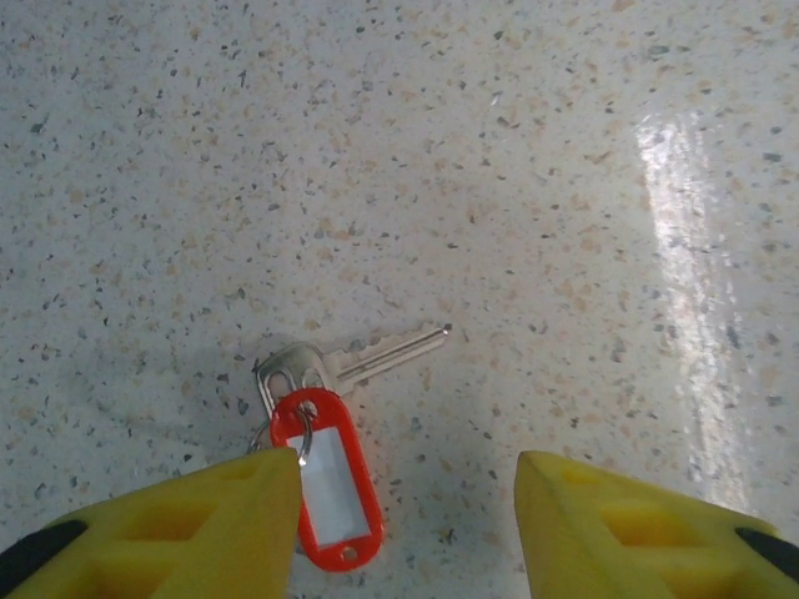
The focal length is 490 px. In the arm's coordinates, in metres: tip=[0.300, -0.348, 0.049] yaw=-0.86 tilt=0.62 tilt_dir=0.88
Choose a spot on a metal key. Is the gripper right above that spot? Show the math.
Metal key: at (303, 367)
Going straight down, the gripper lands at: (422, 446)
Offset right in the image ≈ -0.032 m
Offset up in the image ≈ 0.021 m
Image right, in the arm's axes = (cos(yaw), sin(yaw)) = (cos(-0.86), sin(-0.86)) = (0.652, -0.758)
Image up, in the arm's axes = (-sin(yaw), cos(yaw)) = (0.758, 0.652)
Move = offset right × image right + offset up × image up = -0.032 × (0.652, -0.758) + 0.021 × (0.758, 0.652) = (-0.005, 0.038) m
Target = tip + move = (0.300, -0.348) + (-0.005, 0.038) = (0.295, -0.310) m
Length of the move = √((-0.005)² + 0.038²) = 0.038 m
Lined up (within 0.02 m)? 0.038 ≥ 0.02, so no
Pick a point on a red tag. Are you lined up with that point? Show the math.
Red tag: at (342, 517)
Going straight down, the gripper lands at: (422, 446)
Offset right in the image ≈ -0.021 m
Offset up in the image ≈ -0.019 m
Image right, in the arm's axes = (cos(yaw), sin(yaw)) = (cos(-0.86), sin(-0.86)) = (0.652, -0.758)
Image up, in the arm's axes = (-sin(yaw), cos(yaw)) = (0.758, 0.652)
Move = offset right × image right + offset up × image up = -0.021 × (0.652, -0.758) + (-0.019) × (0.758, 0.652) = (-0.028, 0.004) m
Target = tip + move = (0.300, -0.348) + (-0.028, 0.004) = (0.272, -0.344) m
Length of the move = √((-0.028)² + 0.004²) = 0.028 m
Lined up (within 0.02 m)? 0.028 ≥ 0.02, so no
